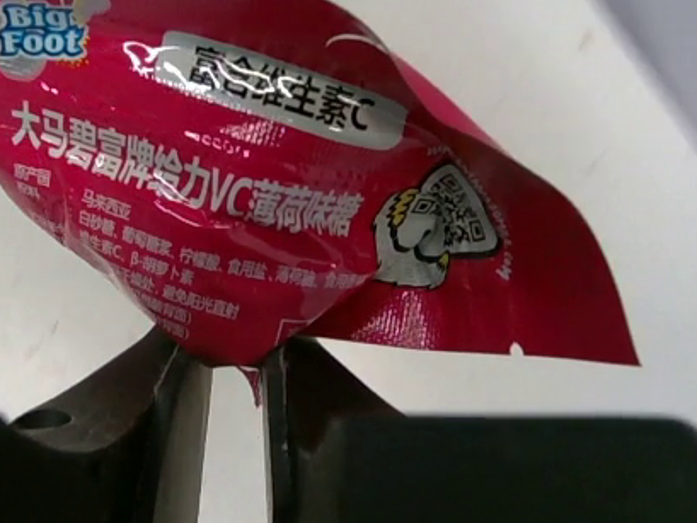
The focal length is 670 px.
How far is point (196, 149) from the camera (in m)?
0.088
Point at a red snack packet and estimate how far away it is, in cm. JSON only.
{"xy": [212, 133], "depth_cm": 8.8}
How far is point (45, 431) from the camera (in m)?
0.069
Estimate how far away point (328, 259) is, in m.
0.096
